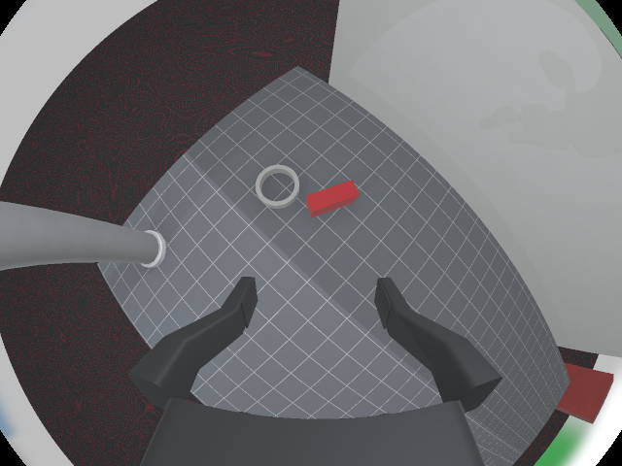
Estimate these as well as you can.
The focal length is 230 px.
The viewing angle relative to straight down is 9 degrees.
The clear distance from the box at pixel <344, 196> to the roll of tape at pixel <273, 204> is 1 inch.
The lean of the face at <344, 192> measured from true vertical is 89 degrees.
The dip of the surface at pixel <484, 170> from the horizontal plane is 90 degrees.
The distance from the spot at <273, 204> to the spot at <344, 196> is 6 inches.
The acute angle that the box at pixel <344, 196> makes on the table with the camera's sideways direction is 21 degrees.
